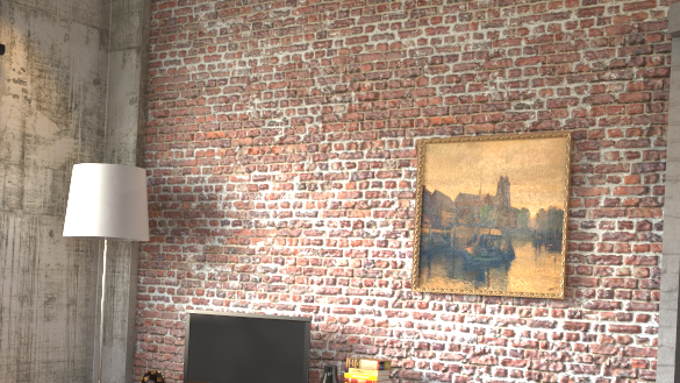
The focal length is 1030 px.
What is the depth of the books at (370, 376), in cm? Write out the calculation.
Opposite edges: (345, 376), (390, 376)
Real size ≈ 31.3 cm
Apparent size = 390 − 345 = 45 px
Depth = focal length × real size ÷ apparent size = 1030 × 31.3 ÷ 45 = 716.4 cm
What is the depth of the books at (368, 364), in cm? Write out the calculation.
Opposite edges: (346, 362), (391, 365)
Real size ≈ 31.6 cm
Apparent size = √((391 − 346)² + (365 − 362)²) = 45 px
Depth = focal length × real size ÷ apparent size = 1030 × 31.6 ÷ 45 = 723.3 cm
